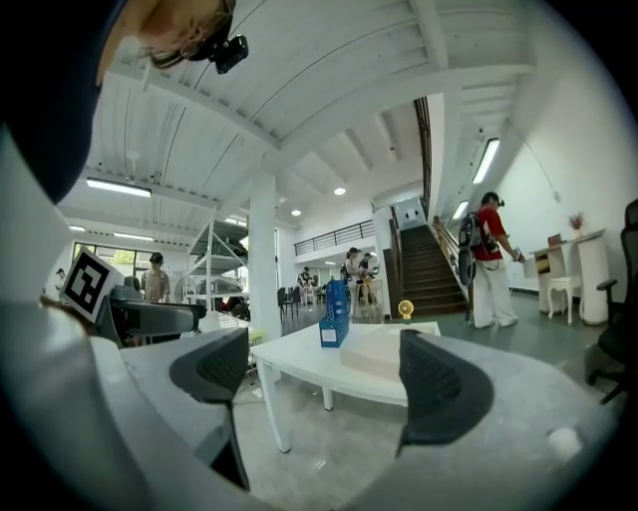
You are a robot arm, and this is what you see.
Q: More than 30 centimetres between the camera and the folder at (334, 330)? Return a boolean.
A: true
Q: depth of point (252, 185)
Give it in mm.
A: Point (252, 185) lies at roughly 1929 millimetres from the camera.
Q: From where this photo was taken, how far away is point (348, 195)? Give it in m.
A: In this image, the depth of point (348, 195) is roughly 8.055 metres.
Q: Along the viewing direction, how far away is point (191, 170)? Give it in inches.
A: The camera is separated from point (191, 170) by 70.5 inches.
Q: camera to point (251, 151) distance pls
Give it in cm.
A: The distance from the camera to point (251, 151) is 177.5 centimetres.
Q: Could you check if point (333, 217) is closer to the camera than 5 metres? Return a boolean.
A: false
